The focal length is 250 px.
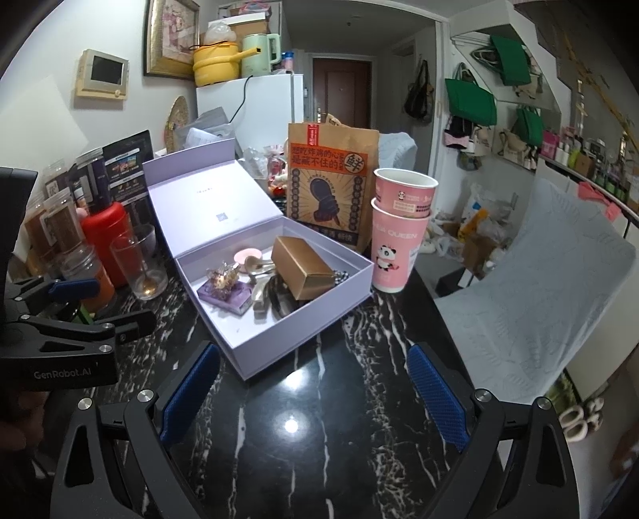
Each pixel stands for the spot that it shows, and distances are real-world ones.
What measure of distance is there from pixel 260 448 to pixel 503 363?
0.672 m

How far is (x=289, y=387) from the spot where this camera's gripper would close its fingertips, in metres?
0.154

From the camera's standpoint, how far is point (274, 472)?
17.2cm

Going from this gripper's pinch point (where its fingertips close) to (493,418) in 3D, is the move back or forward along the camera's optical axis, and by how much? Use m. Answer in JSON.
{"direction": "back", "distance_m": 0.076}

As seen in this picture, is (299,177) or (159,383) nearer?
(159,383)

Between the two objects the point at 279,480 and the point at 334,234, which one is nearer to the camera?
the point at 279,480

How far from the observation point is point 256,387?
0.819 feet

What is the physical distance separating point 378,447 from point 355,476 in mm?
38

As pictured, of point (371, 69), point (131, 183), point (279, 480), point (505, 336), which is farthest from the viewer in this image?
point (371, 69)

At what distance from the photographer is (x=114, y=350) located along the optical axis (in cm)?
8.7

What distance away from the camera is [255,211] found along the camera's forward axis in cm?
45.1

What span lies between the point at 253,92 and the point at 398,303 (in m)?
1.080

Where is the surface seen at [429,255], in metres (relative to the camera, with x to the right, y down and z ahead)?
(0.883, -0.132, 1.753)

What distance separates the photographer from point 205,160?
18.95 inches

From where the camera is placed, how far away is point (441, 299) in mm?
739

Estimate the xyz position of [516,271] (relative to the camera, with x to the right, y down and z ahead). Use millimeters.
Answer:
(629, -5, 577)

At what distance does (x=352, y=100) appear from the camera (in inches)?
124.38

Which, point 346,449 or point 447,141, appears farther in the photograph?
point 447,141

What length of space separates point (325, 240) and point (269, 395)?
0.838 feet

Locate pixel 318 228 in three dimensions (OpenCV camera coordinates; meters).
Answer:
(0.007, -0.082, 0.452)

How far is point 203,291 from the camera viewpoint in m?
0.350

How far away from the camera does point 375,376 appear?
259 millimetres

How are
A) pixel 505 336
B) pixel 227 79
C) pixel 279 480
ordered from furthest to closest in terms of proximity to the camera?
pixel 227 79
pixel 505 336
pixel 279 480

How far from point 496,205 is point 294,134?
2014 mm

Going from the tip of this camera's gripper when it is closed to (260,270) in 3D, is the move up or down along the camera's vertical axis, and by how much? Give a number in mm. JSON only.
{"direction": "up", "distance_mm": 40}

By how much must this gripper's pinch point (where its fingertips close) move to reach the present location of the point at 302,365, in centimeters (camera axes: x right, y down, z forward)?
(-1.5, 7.2, 14.6)

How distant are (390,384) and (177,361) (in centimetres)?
26.5
